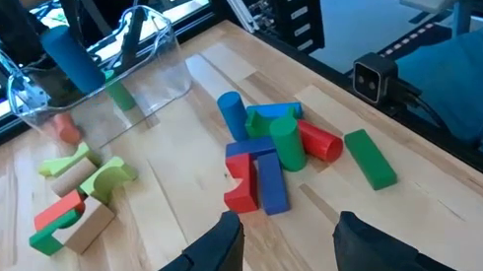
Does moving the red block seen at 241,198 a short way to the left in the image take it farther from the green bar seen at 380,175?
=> yes
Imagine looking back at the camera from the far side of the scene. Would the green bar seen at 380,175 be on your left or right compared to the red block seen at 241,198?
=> left
